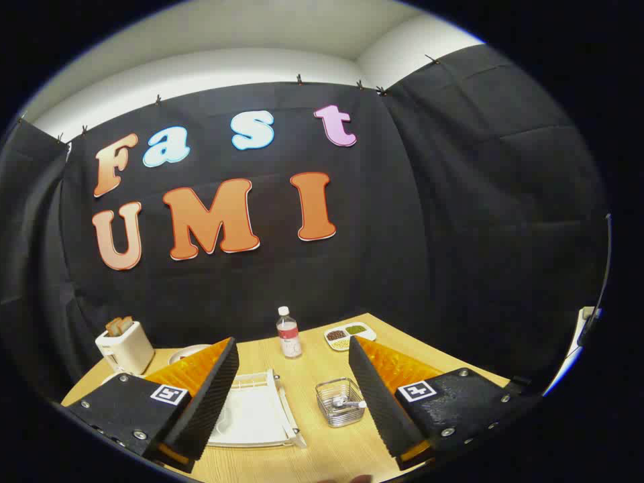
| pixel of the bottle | <290, 333> |
